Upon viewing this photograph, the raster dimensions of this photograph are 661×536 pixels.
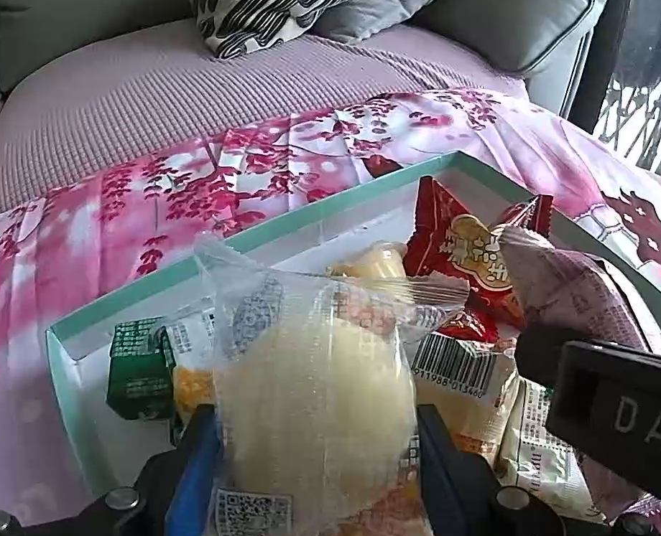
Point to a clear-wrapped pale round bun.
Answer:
[316,406]

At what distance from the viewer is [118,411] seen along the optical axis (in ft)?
0.577

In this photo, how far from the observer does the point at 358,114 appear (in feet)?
1.345

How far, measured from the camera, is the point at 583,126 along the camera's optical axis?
109.4cm

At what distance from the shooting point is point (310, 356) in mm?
104

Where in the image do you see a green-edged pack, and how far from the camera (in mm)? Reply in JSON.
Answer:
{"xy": [136, 367], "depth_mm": 176}

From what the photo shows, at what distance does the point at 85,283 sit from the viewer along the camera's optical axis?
0.243m

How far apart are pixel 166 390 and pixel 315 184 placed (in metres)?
0.195

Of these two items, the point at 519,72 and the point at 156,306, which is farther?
the point at 519,72

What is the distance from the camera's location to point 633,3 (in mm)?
810

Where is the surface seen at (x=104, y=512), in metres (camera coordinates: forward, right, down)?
(0.066, -0.043, 0.045)

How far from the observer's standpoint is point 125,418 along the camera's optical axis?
7.09 inches

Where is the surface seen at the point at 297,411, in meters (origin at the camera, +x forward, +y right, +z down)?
(0.100, -0.008, 0.034)

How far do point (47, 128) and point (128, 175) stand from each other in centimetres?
20.1

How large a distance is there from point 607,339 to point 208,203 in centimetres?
26.0

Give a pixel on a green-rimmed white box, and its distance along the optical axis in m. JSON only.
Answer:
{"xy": [338, 212], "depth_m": 0.270}

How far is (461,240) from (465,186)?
0.116 meters

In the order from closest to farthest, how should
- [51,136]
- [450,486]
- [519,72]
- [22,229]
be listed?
[450,486] → [22,229] → [51,136] → [519,72]

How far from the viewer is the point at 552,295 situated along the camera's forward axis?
5.03 inches

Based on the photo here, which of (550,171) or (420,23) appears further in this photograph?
(420,23)
